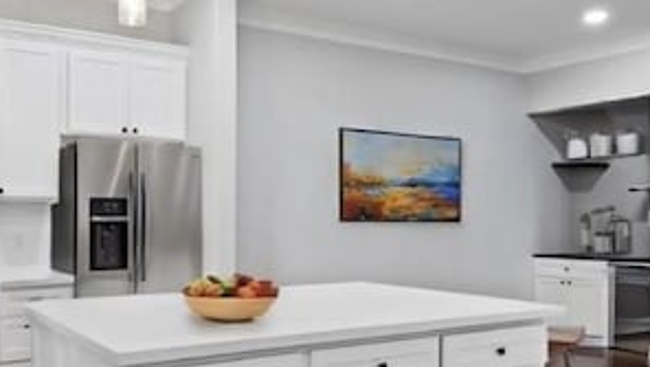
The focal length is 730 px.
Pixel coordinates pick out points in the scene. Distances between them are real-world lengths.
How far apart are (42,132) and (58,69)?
0.41 meters

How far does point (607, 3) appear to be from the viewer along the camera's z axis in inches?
226

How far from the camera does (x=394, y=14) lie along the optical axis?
5.96 metres

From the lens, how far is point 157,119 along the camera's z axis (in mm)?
4735

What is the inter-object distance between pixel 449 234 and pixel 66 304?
4.77 m

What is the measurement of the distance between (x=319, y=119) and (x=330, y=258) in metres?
1.16

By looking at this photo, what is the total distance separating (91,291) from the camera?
4.30 meters

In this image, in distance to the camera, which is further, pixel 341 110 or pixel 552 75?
pixel 552 75

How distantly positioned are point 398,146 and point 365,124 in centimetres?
41

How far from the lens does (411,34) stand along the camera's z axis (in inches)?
260

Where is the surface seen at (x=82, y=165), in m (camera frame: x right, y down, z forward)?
(-1.50, -0.11, 4.34)

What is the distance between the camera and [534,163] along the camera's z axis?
7.86m

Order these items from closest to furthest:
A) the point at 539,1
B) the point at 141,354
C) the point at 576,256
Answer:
1. the point at 141,354
2. the point at 539,1
3. the point at 576,256

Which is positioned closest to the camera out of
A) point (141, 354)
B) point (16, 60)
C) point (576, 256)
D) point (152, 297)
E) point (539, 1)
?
point (141, 354)

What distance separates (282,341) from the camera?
2.28 m

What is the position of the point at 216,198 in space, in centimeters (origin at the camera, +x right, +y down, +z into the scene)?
(-72, 10, 469)

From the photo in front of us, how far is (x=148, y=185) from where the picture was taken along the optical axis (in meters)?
4.51

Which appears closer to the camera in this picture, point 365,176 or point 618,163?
point 365,176

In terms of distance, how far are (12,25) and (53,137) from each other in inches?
27.8

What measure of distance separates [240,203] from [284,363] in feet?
11.0

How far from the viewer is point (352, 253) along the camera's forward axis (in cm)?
629

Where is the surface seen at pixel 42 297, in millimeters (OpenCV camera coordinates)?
(-1655, 669, 4103)

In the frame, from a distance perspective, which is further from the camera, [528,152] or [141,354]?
[528,152]
